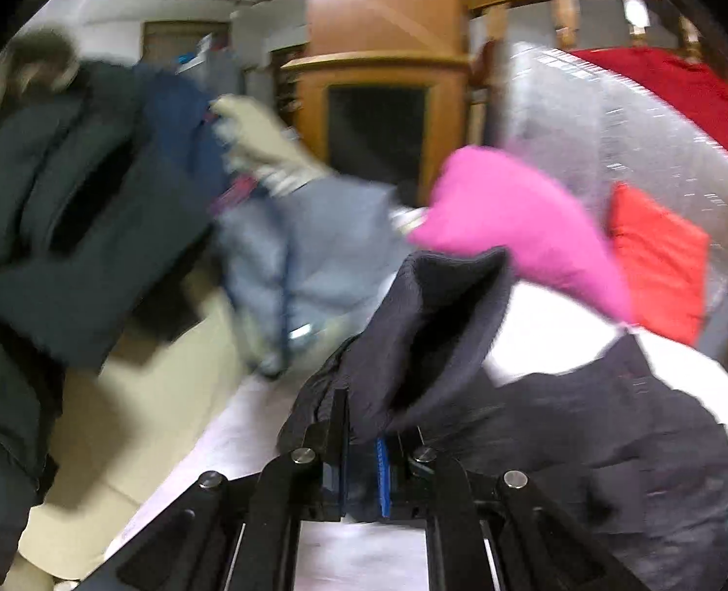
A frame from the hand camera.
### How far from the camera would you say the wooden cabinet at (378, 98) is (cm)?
59.0 cm

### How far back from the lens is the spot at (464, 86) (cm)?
53.3 cm

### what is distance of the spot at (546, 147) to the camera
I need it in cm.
64.2 cm

